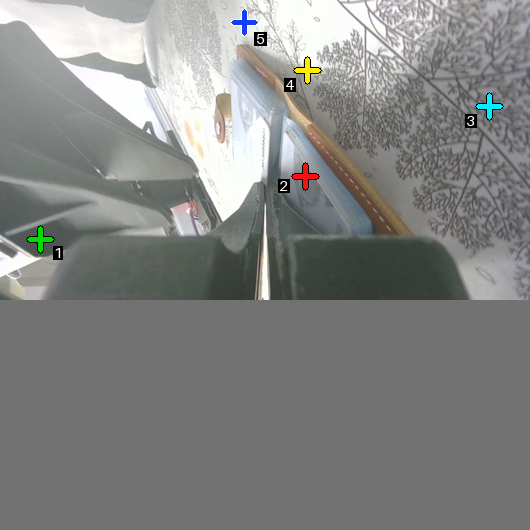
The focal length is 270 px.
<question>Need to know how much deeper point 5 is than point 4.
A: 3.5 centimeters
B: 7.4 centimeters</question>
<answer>A: 3.5 centimeters</answer>
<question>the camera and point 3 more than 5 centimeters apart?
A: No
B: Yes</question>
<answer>B: Yes</answer>
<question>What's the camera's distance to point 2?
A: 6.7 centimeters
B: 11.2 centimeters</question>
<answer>B: 11.2 centimeters</answer>
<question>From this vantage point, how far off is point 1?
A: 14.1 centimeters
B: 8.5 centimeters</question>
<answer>A: 14.1 centimeters</answer>
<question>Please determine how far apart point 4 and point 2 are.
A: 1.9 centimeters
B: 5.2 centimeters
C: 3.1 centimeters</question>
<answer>B: 5.2 centimeters</answer>
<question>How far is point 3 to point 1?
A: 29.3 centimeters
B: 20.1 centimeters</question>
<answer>B: 20.1 centimeters</answer>
